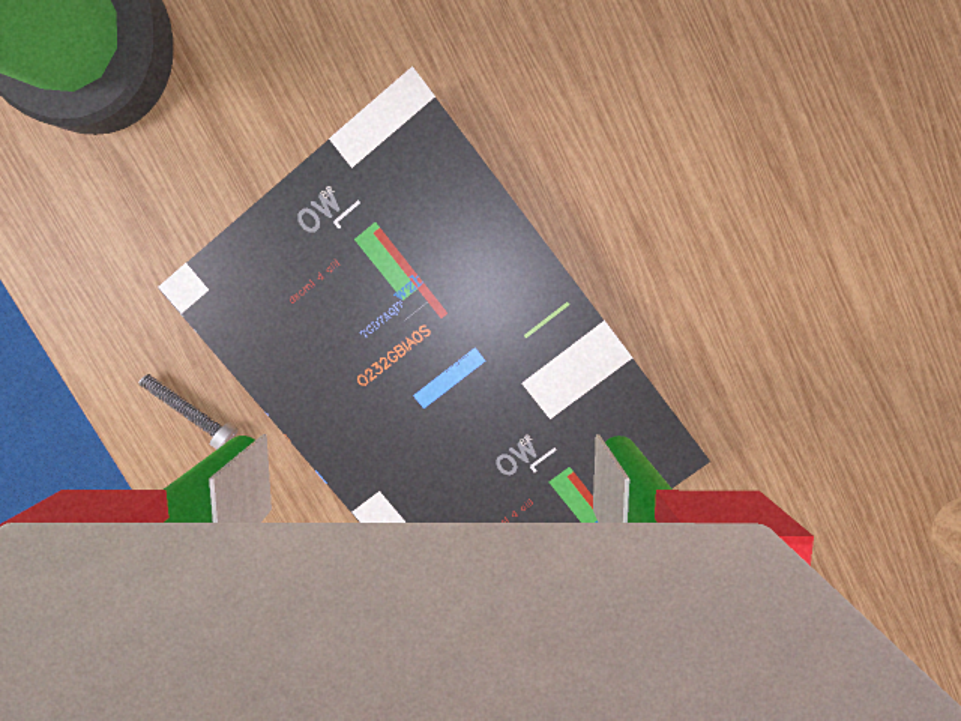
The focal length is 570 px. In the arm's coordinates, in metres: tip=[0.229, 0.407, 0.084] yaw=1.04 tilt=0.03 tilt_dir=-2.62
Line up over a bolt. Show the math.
Bolt: at (189, 412)
Spot straight below the gripper: (458, 386)
Gap right in the image ~ -0.147 m
Gap up in the image ~ -0.019 m
Image right, in the arm's axes = (cos(yaw), sin(yaw)) = (cos(1.04), sin(1.04)) = (0.506, 0.862)
Image up, in the arm's axes = (-sin(yaw), cos(yaw)) = (-0.862, 0.506)
Move = gap right * image right + gap up * image up = -0.147 * (0.506, 0.862) + (-0.019) * (-0.862, 0.506) = (-0.058, -0.136) m
New position = tip + move = (0.229, 0.407) + (-0.058, -0.136) = (0.171, 0.271) m
Length of the move = sqrt((-0.058)**2 + (-0.136)**2) = 0.148 m
Lined up before the move (within 0.02 m)? 0.148 >= 0.02, so no
